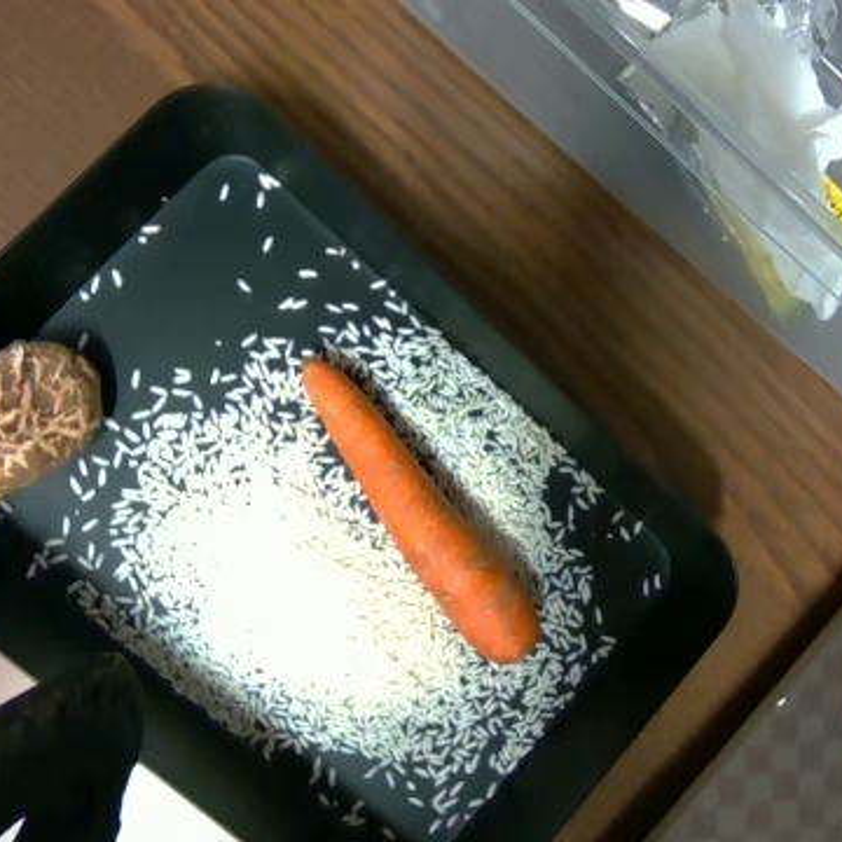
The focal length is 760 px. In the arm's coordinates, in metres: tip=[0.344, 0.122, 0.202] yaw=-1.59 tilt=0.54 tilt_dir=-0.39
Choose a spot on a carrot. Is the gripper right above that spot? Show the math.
Carrot: pixel (461, 571)
Where the gripper would land: (386, 533)
Gap right in the image ≈ 0.026 m
Gap up in the image ≈ -0.012 m
Image right, in the arm's axes = (cos(yaw), sin(yaw)) = (cos(-1.59), sin(-1.59)) = (-0.019, -1.000)
Image up, in the arm's axes = (-sin(yaw), cos(yaw)) = (1.000, -0.019)
Move = gap right × image right + gap up × image up = 0.026 × (-0.019, -1.000) + (-0.012) × (1.000, -0.019) = (-0.012, -0.026) m
Goal = tip + move = (0.344, 0.122) + (-0.012, -0.026) = (0.332, 0.096) m
Distance to move = √((-0.012)² + (-0.026)²) = 0.029 m
Lined up (within 0.02 m)? 0.029 ≥ 0.02, so no
